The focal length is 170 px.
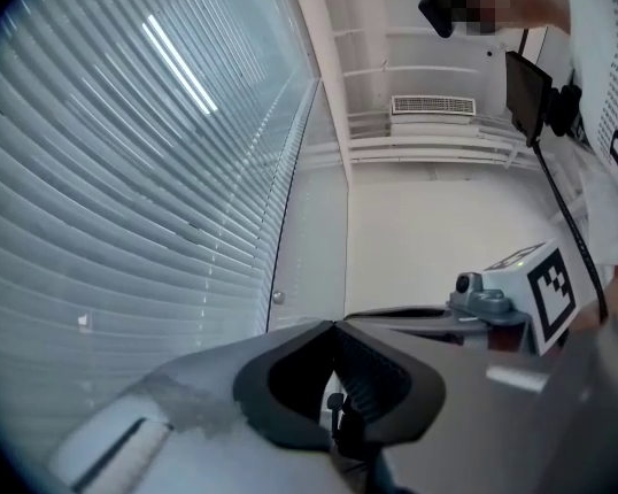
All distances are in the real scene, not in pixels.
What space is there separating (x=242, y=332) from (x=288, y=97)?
693 millimetres

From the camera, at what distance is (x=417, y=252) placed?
1.579 metres

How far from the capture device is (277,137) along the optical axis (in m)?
0.432

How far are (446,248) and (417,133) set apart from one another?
1.271m

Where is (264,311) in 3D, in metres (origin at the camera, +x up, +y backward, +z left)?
(-0.147, -0.381, 0.101)

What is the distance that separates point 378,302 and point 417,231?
868 mm

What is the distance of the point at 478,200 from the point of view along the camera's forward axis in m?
1.508

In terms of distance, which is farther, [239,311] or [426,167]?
[426,167]

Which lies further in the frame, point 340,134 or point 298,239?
point 340,134

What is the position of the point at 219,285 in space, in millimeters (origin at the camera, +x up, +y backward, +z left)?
(-67, -285, 153)

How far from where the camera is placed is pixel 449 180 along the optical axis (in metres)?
1.699

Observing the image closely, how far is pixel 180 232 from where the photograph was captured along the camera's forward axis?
21.5 centimetres

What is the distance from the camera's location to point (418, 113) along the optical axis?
121.1 cm

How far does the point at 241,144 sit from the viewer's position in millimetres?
313

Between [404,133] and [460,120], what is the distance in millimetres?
655

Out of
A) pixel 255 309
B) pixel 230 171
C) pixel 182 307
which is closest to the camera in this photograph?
pixel 182 307

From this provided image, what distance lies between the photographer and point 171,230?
7.92 inches

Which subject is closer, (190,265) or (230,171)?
(190,265)

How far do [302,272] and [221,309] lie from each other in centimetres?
36.5

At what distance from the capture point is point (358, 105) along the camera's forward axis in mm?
1625

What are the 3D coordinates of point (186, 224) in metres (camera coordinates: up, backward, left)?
(0.029, -0.223, 0.176)

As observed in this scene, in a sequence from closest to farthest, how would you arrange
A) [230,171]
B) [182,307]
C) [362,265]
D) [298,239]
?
[182,307] < [230,171] < [298,239] < [362,265]

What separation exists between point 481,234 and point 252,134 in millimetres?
2317
